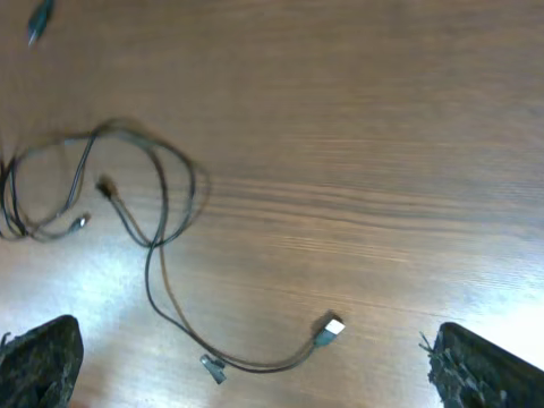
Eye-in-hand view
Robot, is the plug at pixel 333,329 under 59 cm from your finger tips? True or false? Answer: true
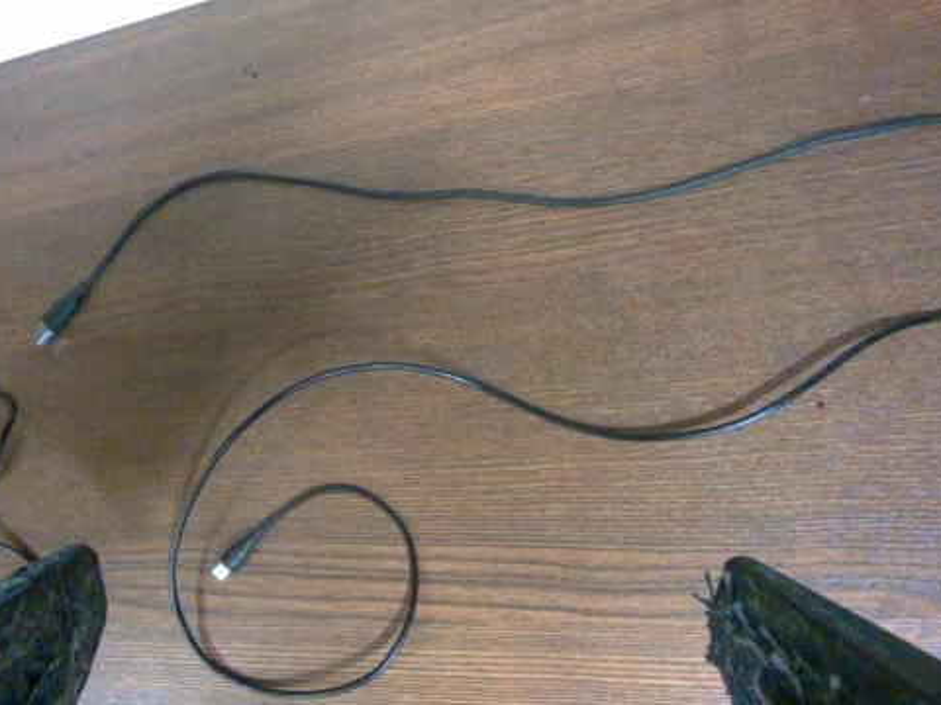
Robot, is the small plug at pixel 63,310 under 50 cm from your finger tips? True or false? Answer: true
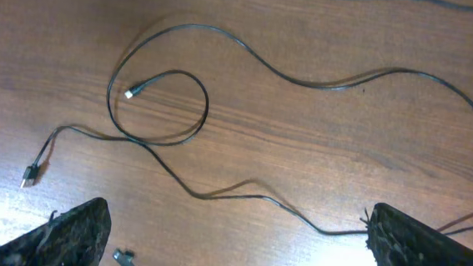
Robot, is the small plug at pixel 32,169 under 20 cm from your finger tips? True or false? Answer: false
